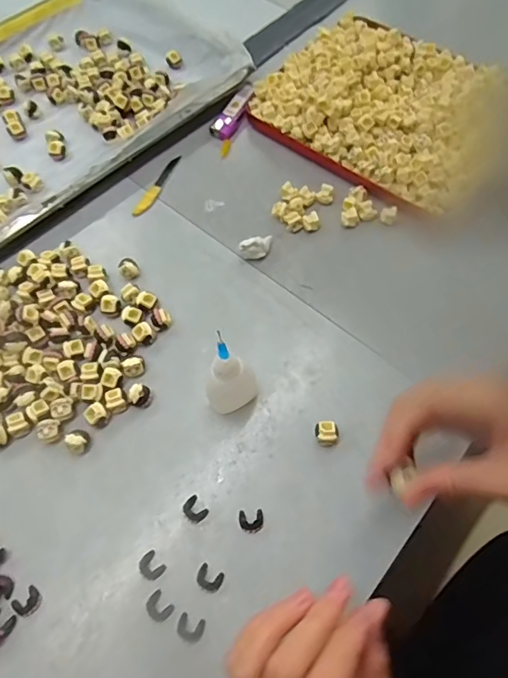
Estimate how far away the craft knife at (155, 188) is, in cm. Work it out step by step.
Opposite edges: (181, 157), (135, 216)
Physical size parallel to the image plane ≈ 7.1 cm
Size in pixels = √((181 − 135)² + (216 − 157)²) = 75 px
Focal length ≈ 490 px
Depth = focal length × physical size ÷ size in pixels = 490 × 7.1 ÷ 75 = 46.4 cm
